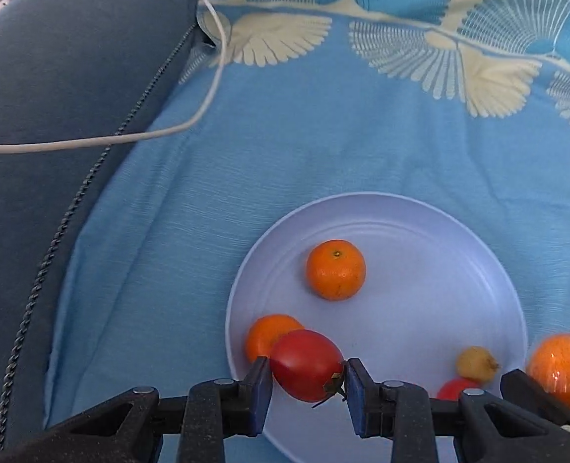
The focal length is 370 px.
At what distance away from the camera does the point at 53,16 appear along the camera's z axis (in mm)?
213

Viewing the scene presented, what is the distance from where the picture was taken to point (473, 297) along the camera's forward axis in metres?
0.229

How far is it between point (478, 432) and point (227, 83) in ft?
1.253

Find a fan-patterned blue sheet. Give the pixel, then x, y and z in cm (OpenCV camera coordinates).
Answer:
(320, 153), at (3.0, -6.7, 30.9)

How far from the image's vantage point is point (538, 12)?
0.344 m

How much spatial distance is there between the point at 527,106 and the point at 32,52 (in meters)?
0.506

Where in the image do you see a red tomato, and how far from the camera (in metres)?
(304, 364), 0.125 metres

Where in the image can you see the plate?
[419, 223]

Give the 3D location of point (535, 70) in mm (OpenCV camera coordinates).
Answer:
(318, -224, 369)

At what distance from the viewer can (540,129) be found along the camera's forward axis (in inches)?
13.69

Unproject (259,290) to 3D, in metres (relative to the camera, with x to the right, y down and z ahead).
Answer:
(-0.016, 0.036, 0.227)

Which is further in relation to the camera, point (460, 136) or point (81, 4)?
point (460, 136)

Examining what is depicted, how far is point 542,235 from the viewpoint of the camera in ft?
0.885

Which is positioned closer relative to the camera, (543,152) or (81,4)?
(81,4)

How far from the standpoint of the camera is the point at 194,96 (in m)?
0.353

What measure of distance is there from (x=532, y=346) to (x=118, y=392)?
0.289 metres

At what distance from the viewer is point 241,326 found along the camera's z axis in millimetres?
209

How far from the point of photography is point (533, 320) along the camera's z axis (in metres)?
0.227

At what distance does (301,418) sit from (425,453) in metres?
0.148

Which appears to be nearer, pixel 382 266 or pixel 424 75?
pixel 382 266
